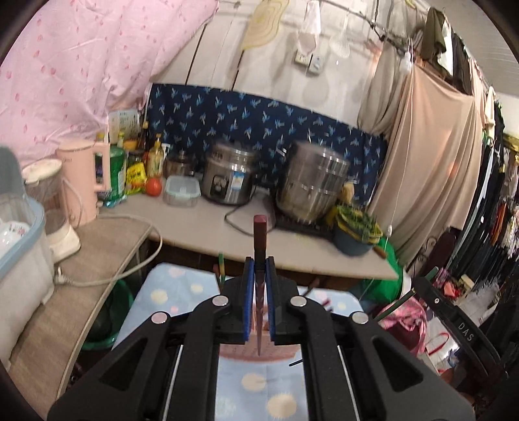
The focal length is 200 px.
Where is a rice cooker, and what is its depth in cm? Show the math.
Pixel: (229, 176)
Edges: (223, 204), (235, 145)
Size in the image = sqrt((235 - 223)**2 + (204 - 145)**2) = 60 px
Actual size ~ 25.9 cm
Distance = focal length * actual size / size in the image = 200 * 25.9 / 60 = 86.3 cm
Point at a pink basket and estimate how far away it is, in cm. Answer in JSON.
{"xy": [253, 352], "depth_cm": 32.6}
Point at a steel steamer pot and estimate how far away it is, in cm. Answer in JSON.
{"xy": [313, 186], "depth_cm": 75.5}
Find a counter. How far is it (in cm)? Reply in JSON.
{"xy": [201, 223], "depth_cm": 71.1}
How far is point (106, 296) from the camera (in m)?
0.310
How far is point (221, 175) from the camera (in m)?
0.804
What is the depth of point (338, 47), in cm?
85.8
